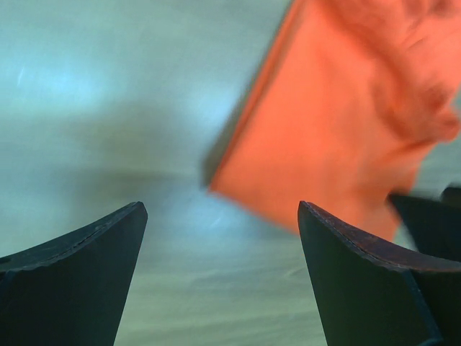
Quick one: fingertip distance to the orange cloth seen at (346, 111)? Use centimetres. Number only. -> 16.6
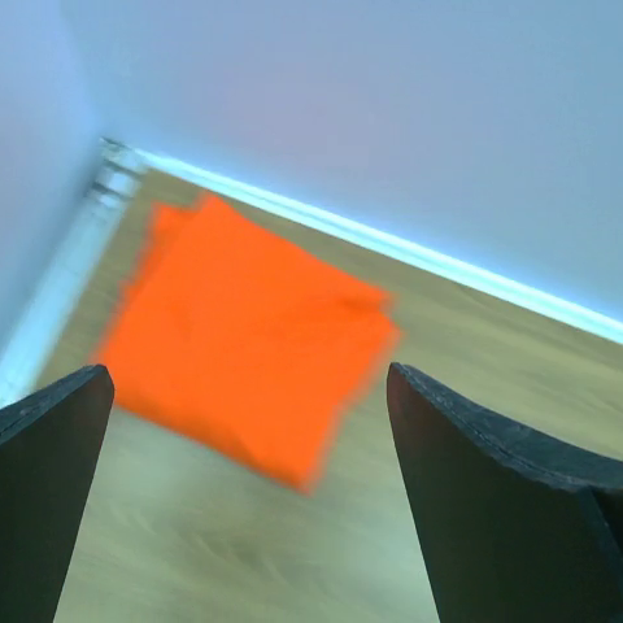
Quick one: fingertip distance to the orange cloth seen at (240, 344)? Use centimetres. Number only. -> 33.1
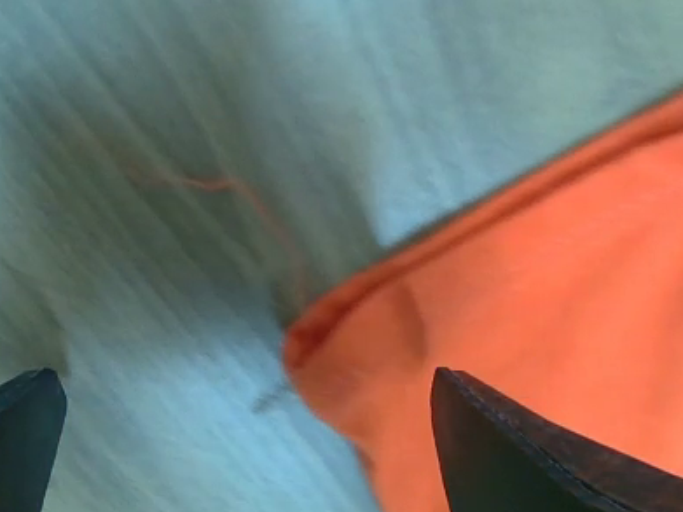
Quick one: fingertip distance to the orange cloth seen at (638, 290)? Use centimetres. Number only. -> 9.7
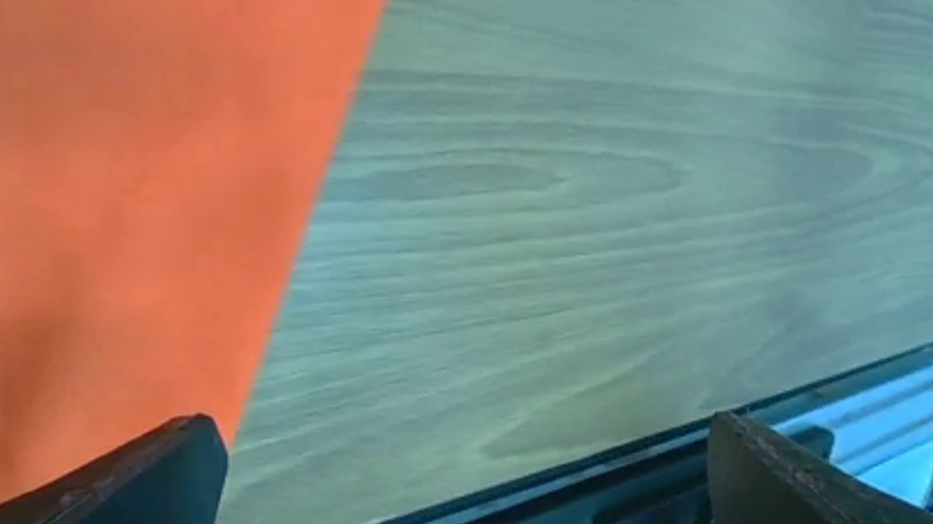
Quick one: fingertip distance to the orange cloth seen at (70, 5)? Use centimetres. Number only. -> 12.0
